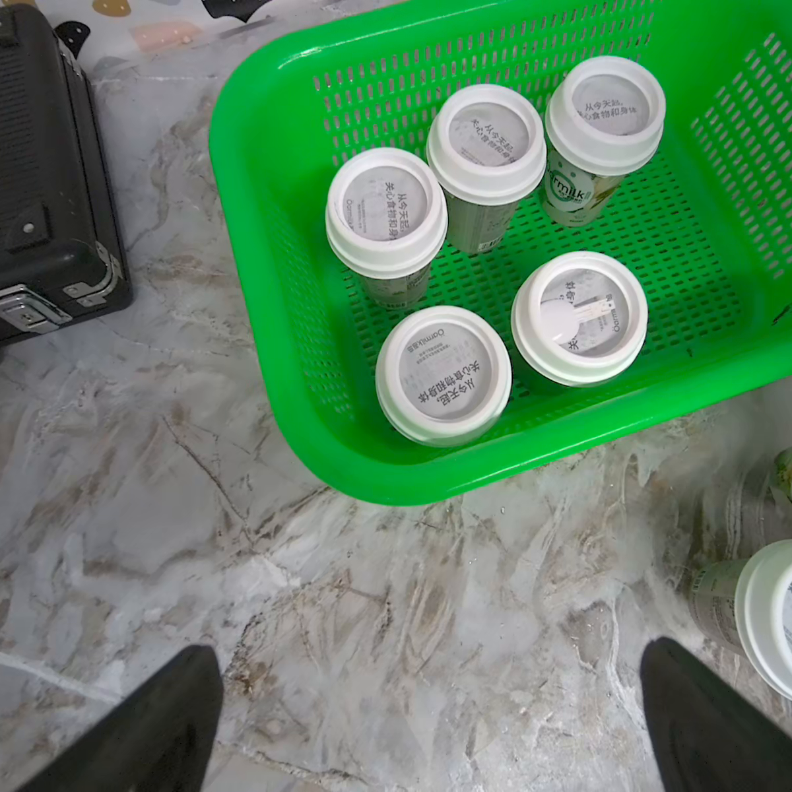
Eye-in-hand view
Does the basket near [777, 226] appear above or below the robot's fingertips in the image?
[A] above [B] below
[A] above
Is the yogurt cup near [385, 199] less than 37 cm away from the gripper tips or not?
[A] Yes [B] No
[A] Yes
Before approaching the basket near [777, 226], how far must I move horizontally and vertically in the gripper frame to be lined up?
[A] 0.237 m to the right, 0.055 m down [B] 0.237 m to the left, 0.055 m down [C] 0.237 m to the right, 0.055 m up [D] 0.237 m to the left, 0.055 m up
[C] 0.237 m to the right, 0.055 m up
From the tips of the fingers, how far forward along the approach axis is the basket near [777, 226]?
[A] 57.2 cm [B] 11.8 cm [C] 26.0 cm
[C] 26.0 cm
